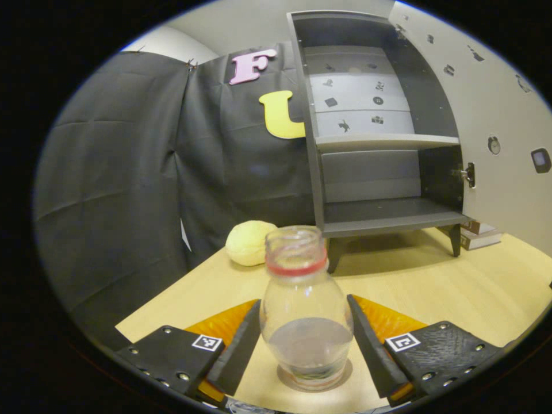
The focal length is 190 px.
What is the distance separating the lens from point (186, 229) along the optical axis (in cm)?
94.8

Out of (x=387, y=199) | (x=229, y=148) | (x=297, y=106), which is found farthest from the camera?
(x=229, y=148)

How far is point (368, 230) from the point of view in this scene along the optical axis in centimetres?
31.7

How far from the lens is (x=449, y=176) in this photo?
307 mm

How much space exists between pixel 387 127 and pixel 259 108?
0.60m

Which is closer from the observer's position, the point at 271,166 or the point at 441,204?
the point at 441,204

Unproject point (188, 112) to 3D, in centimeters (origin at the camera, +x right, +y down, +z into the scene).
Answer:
(-54.6, -62.5, 85.4)

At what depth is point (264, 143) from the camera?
782 millimetres

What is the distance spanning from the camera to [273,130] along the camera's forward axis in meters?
0.76

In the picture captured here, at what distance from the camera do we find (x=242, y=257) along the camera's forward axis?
1.562 ft

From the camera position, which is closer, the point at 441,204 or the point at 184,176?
the point at 441,204

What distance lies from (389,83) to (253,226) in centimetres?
80.5

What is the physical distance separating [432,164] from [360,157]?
0.24m

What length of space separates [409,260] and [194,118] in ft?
3.94

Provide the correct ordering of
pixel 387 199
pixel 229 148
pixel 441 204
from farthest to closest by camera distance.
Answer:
pixel 229 148 > pixel 387 199 > pixel 441 204

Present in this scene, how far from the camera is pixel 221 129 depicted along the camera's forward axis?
2.717ft

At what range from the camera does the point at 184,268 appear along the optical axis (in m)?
0.85

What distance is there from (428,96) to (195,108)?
1.12m

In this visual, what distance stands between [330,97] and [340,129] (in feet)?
0.54

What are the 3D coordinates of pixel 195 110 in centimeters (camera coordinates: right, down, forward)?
(-50.0, -63.0, 84.7)

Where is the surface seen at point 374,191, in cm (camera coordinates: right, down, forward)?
(32.9, -6.2, 54.6)

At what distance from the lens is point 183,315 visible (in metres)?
0.29

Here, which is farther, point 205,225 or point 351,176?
point 205,225
